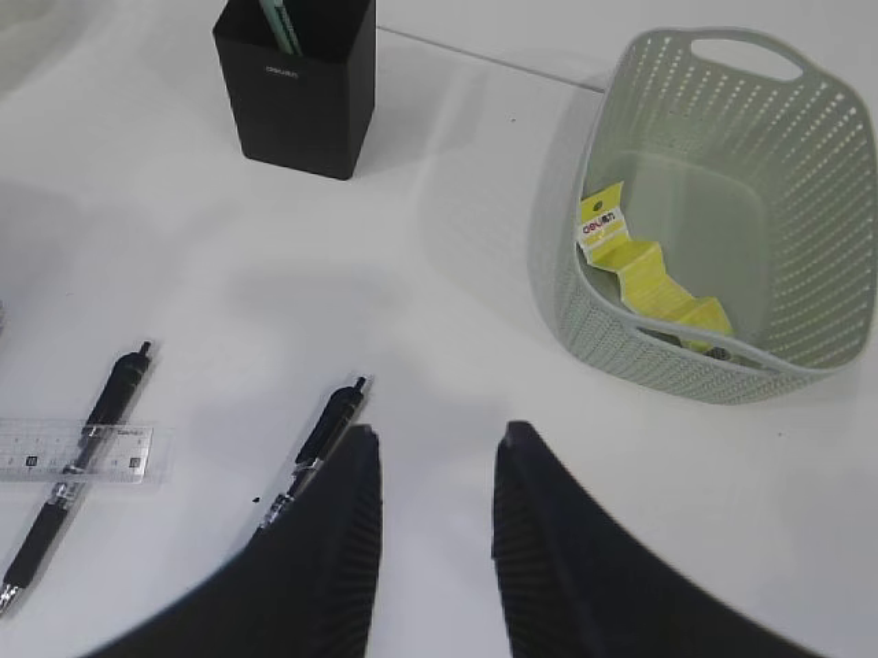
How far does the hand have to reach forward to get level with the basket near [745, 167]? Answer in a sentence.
The along-axis distance from the fingertips to the basket works out to 35.5 cm.

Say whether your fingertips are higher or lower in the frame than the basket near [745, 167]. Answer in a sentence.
The fingertips are lower in the frame.

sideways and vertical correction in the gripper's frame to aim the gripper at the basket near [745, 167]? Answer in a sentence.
Aligning the claw with the basket near [745, 167] in the gripper's own frame takes 21.9 cm right and 3.5 cm down.

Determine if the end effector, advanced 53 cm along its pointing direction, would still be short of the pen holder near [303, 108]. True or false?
false

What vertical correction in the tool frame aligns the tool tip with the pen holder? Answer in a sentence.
According to the wrist camera, the pen holder sits relative to the claw's center line at 1.3 cm up.

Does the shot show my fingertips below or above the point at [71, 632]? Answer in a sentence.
In the shot, the fingertips are above the point at [71, 632].

